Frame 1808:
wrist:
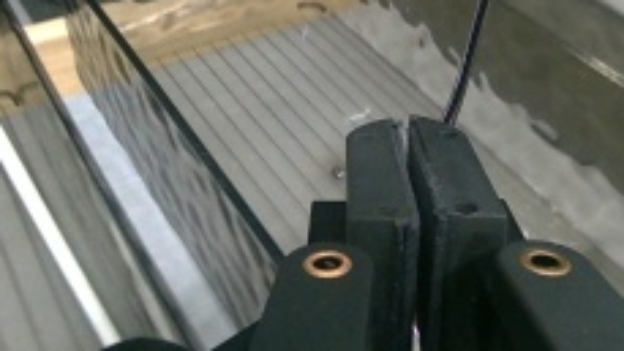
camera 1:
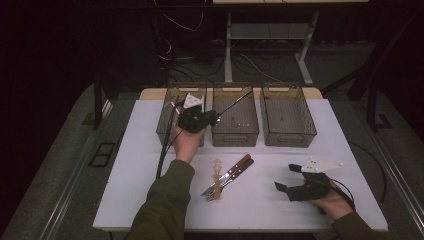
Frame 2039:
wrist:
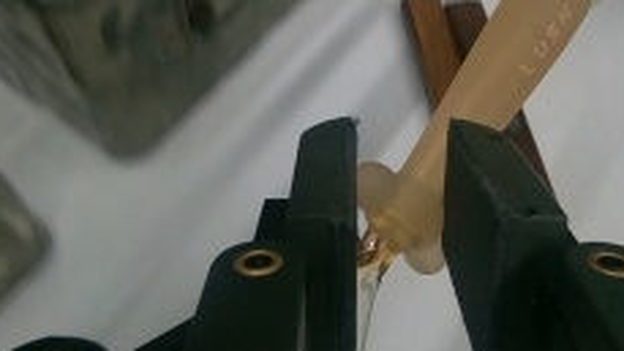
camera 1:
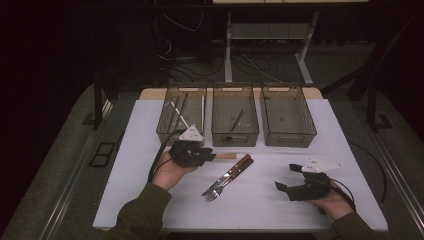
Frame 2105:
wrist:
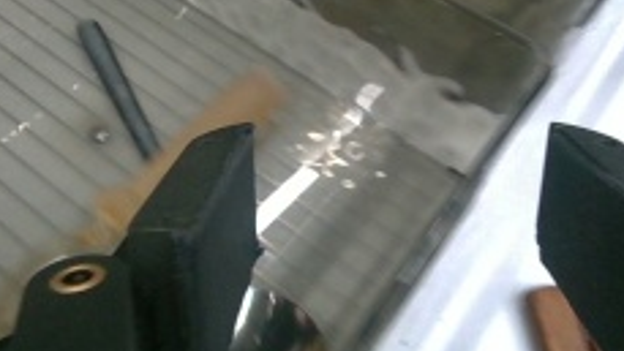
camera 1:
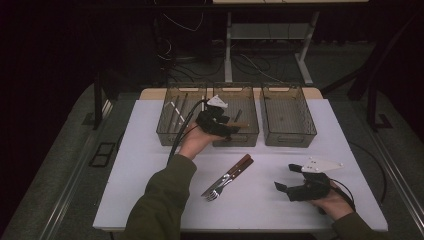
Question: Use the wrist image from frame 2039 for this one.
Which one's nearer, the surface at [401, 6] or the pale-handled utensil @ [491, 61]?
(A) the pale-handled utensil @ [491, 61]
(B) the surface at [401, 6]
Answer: A

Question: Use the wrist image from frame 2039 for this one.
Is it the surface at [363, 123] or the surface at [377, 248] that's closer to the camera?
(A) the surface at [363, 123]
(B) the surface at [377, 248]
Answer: B

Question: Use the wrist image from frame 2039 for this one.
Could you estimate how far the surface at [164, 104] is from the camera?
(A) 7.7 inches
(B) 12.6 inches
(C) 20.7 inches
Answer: A

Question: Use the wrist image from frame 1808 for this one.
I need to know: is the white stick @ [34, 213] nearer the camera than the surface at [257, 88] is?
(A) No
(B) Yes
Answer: B

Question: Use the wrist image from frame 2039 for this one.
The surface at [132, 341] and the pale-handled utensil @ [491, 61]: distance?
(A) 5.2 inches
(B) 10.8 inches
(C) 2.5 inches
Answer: A

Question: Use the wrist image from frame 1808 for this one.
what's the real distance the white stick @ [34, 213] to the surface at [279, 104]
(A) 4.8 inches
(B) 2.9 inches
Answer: A

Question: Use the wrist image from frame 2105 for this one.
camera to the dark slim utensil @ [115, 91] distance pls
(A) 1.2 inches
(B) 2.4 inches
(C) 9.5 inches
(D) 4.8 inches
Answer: C

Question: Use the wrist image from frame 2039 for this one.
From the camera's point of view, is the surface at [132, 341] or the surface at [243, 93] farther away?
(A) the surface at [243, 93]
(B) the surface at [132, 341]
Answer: A

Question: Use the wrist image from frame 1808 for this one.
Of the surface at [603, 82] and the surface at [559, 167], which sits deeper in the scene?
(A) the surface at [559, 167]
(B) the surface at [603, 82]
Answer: A

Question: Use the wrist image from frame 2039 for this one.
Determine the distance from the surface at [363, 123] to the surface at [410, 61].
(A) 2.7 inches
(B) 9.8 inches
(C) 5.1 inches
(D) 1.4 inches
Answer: D

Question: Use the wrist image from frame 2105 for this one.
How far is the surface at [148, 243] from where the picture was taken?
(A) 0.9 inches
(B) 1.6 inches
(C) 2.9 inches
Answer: C

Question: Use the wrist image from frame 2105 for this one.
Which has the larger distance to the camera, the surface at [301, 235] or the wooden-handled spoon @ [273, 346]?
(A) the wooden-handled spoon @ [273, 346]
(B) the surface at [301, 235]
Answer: B

